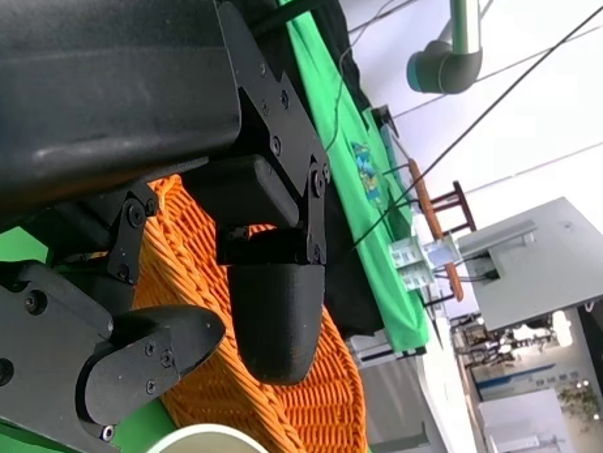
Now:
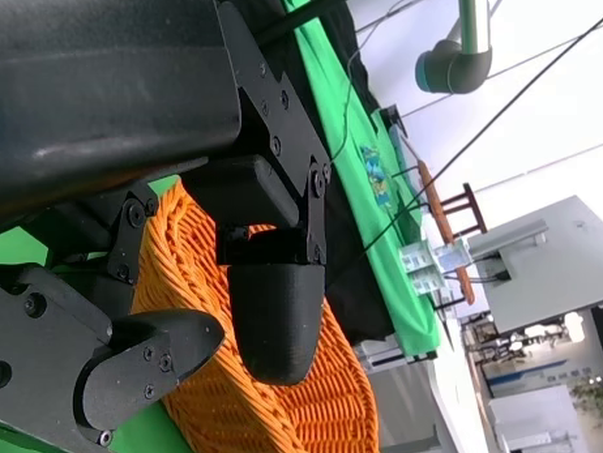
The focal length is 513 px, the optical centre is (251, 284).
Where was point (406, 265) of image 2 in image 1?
[396, 261]
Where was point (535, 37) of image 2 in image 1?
[525, 40]
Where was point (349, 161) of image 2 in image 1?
[339, 155]
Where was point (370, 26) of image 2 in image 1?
[362, 27]
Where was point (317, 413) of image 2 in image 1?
[306, 398]
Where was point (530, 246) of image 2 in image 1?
[519, 245]
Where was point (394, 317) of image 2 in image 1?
[384, 313]
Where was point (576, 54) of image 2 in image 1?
[565, 57]
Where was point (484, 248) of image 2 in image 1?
[474, 247]
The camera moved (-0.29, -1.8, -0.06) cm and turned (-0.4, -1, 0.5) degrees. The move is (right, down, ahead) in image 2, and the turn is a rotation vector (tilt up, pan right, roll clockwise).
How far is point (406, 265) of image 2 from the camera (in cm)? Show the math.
Match in image 1: (396, 261)
Lens distortion: small
Without the rotation = (396, 261) rotated by (0.4, 1, -0.5) degrees = (406, 256)
Parallax in y = 256 - 265 = -9 px, too small to triangulate
Depth by eye ≈ 101.7 cm
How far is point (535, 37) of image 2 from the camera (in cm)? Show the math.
Match in image 1: (525, 40)
Lens distortion: small
Without the rotation = (525, 40) rotated by (0.4, 1, -0.5) degrees = (535, 31)
Parallax in y = 31 - 37 = -6 px, too small to triangulate
Depth by eye ≈ 171.2 cm
